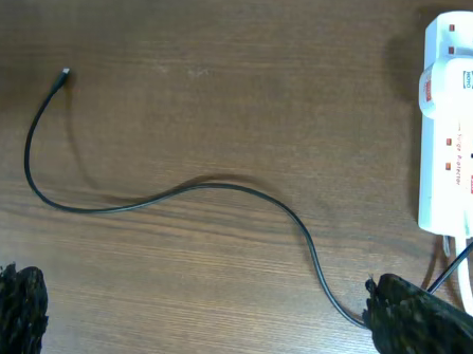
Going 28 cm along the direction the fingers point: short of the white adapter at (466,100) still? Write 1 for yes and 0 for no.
0
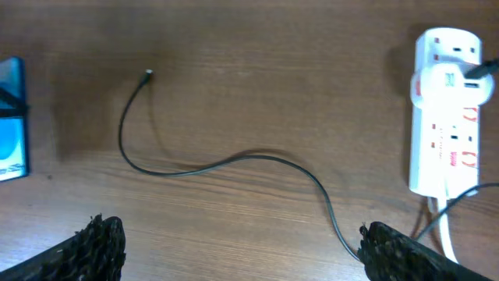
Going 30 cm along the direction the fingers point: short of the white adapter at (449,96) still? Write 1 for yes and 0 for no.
0
